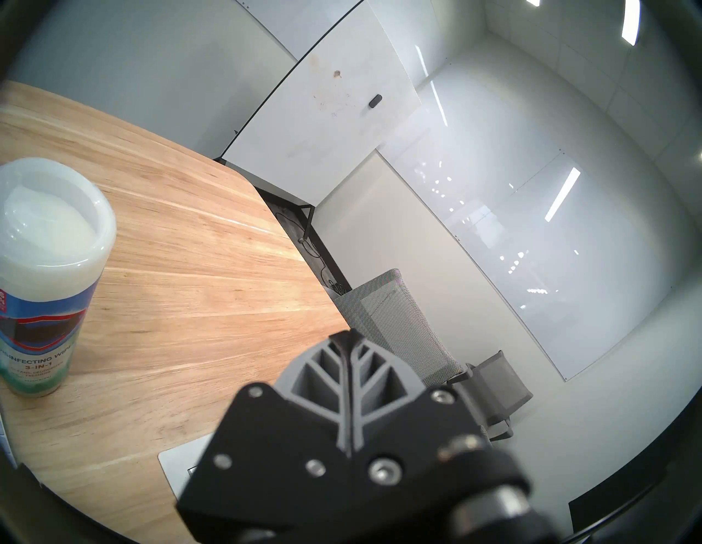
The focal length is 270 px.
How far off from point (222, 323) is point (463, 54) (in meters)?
3.449

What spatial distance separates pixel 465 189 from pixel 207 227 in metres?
2.375

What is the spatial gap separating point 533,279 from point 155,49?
3155mm

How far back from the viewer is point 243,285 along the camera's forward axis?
0.566 metres

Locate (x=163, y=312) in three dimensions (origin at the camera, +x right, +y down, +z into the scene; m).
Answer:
(-0.282, 0.073, 0.380)

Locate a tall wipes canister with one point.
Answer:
[48,274]

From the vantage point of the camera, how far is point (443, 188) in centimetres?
249.7

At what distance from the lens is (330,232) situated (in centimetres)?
304.8

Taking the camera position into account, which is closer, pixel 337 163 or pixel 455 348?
pixel 455 348

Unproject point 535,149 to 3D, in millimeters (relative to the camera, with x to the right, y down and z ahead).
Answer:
(1673, -1028, 2125)

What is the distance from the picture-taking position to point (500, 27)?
2.180m

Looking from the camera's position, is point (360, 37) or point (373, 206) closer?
point (360, 37)

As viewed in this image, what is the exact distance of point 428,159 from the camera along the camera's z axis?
2591mm

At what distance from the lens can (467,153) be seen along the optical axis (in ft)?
7.915

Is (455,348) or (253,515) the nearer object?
(253,515)

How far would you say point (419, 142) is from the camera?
8.682 ft

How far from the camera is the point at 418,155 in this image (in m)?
2.642

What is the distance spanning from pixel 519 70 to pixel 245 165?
9.039ft
